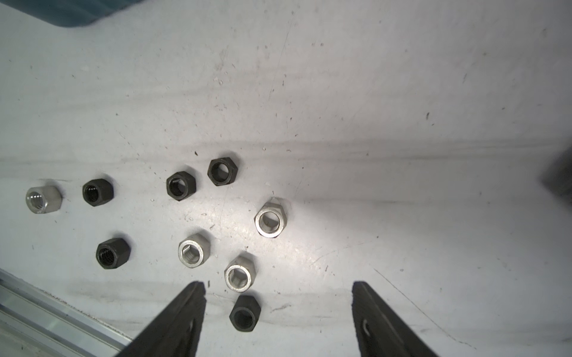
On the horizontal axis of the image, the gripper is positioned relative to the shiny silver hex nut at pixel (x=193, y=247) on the right.
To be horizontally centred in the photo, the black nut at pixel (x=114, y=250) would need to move right.
